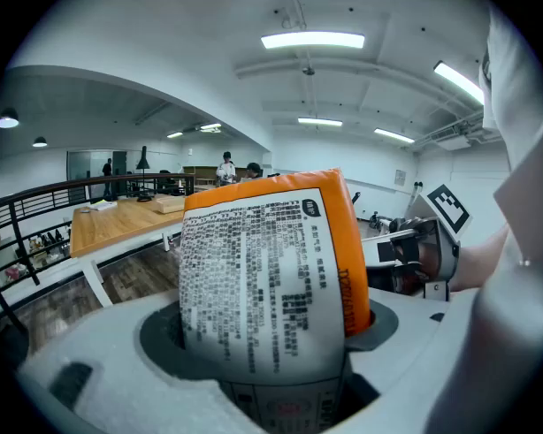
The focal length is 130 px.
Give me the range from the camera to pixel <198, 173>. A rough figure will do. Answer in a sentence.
Pixel <198, 173> is at a depth of 616 cm.
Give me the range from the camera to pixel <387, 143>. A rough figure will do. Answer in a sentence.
Pixel <387, 143> is at a depth of 360 cm.
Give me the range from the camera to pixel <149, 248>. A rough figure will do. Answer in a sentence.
Pixel <149, 248> is at a depth of 144 cm.
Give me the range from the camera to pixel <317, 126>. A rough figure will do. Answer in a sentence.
Pixel <317, 126> is at a depth of 397 cm.
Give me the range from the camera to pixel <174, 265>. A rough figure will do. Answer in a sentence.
Pixel <174, 265> is at a depth of 129 cm.
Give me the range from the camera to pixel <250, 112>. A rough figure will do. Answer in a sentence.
Pixel <250, 112> is at a depth of 307 cm.
